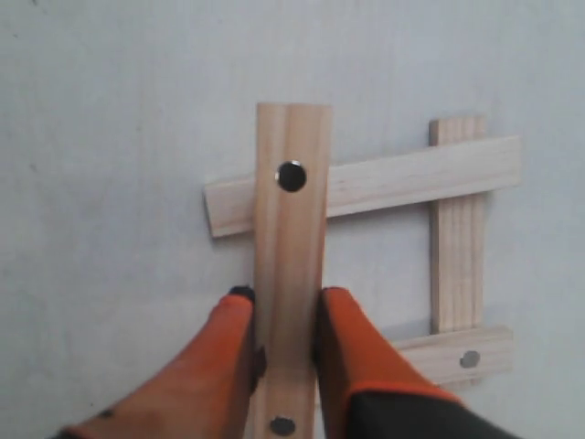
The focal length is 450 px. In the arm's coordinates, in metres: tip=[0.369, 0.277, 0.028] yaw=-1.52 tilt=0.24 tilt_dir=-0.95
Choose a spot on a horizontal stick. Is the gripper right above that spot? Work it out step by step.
Horizontal stick: pixel (455, 169)
Where the gripper would land: (289, 320)
Gap right in the picture ≈ 0.069 m
Gap up in the picture ≈ 0.034 m
Picture right, in the arm's axes = (cos(yaw), sin(yaw)) = (cos(-1.52), sin(-1.52)) = (0.051, -0.999)
Picture up, in the arm's axes = (-sin(yaw), cos(yaw)) = (0.999, 0.051)
Move = gap right × picture right + gap up × picture up = 0.069 × (0.051, -0.999) + 0.034 × (0.999, 0.051) = (0.037, -0.067) m
Target = tip + move = (0.369, 0.277) + (0.037, -0.067) = (0.406, 0.210) m
Distance to move = √(0.037² + (-0.067)²) = 0.077 m
Lined up (within 0.02 m)? 0.077 ≥ 0.02, so no
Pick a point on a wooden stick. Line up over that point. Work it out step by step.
Wooden stick: pixel (293, 132)
Where the gripper would land: (289, 320)
Gap right in the picture ≈ -0.003 m
Gap up in the picture ≈ 0.051 m
Picture right, in the arm's axes = (cos(yaw), sin(yaw)) = (cos(-1.52), sin(-1.52)) = (0.051, -0.999)
Picture up, in the arm's axes = (-sin(yaw), cos(yaw)) = (0.999, 0.051)
Move = gap right × picture right + gap up × picture up = -0.003 × (0.051, -0.999) + 0.051 × (0.999, 0.051) = (0.051, 0.006) m
Target = tip + move = (0.369, 0.277) + (0.051, 0.006) = (0.420, 0.283) m
Distance to move = √(0.051² + 0.006²) = 0.051 m
Already lined up (within 0.02 m)? 0.051 ≥ 0.02, so no
